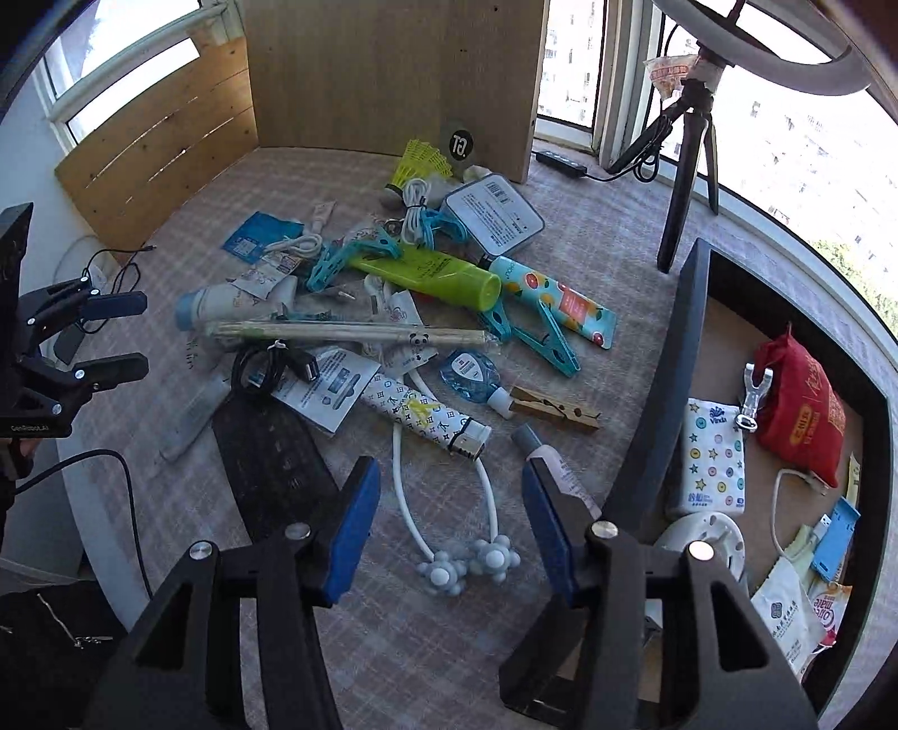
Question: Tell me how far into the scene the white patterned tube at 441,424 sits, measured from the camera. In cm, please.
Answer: 19 cm

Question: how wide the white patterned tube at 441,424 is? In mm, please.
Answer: 22 mm

